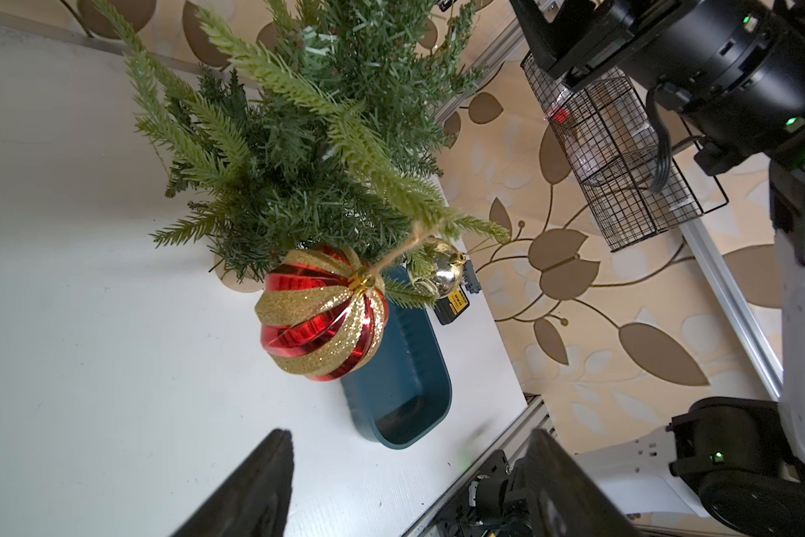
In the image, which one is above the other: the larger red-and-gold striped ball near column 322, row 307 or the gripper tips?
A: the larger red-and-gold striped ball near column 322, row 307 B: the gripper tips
A

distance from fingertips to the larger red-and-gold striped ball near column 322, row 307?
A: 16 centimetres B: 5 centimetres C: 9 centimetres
C

